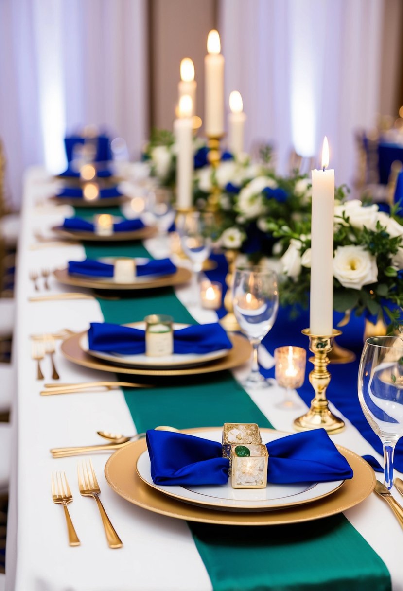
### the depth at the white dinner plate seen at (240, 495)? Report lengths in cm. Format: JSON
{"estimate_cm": 143.0}

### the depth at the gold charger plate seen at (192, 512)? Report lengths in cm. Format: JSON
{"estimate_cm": 140.5}

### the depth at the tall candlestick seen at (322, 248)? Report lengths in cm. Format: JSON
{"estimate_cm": 167.3}

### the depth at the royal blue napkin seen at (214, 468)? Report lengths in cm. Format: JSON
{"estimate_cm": 145.1}

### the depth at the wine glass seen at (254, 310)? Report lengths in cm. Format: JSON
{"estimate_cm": 188.8}

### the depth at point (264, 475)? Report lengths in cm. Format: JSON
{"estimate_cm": 144.9}

